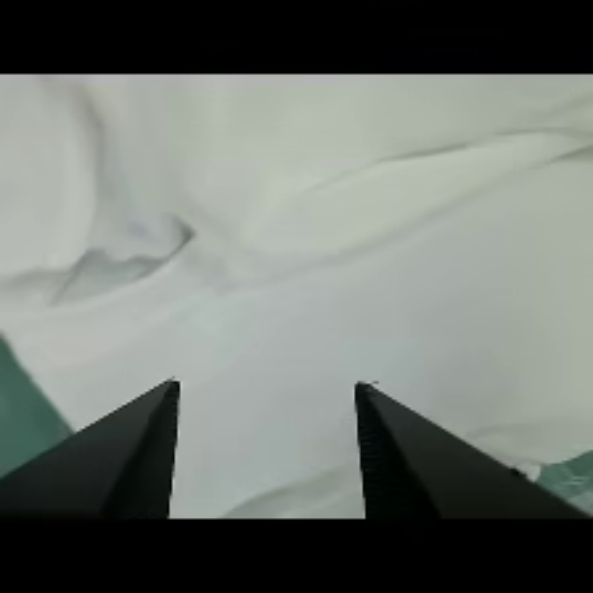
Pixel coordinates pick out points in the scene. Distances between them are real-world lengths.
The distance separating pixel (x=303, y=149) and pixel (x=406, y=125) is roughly 4.1 centimetres.
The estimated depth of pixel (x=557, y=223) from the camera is 29.1 centimetres.
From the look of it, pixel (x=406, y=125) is 23.0 centimetres from the camera.
